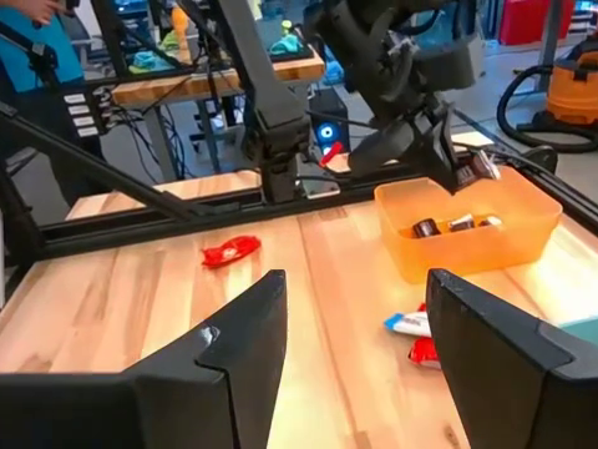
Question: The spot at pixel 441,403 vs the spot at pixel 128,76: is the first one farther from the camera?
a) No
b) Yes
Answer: a

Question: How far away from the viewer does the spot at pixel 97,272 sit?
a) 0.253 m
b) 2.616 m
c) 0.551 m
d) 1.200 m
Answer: c

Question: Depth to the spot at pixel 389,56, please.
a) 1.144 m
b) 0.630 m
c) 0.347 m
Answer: c

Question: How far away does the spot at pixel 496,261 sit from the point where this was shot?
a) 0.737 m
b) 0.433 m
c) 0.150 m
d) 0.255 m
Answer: b

